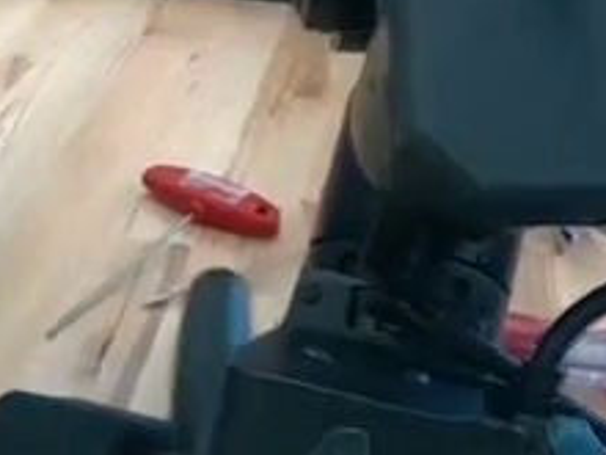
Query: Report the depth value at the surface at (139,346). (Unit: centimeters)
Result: 36.6 cm
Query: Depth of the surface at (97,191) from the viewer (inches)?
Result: 18.2 in
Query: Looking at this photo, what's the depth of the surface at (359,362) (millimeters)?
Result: 189 mm
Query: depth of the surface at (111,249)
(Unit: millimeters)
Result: 422 mm
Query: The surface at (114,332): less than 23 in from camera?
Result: Yes
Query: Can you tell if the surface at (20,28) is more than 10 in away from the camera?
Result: Yes
